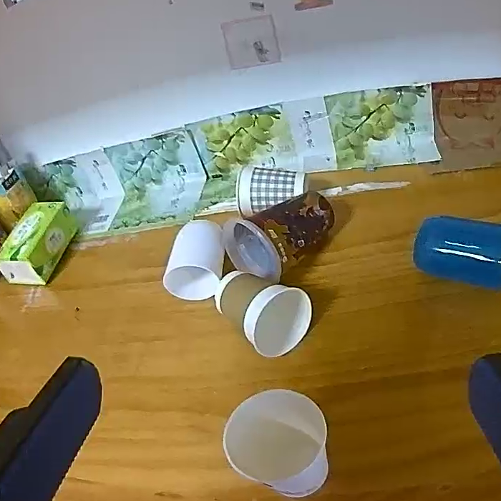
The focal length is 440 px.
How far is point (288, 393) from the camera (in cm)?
30.9
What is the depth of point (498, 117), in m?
0.61
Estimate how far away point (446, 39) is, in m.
0.55
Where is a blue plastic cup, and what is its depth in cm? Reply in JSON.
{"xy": [463, 253], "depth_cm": 42.3}
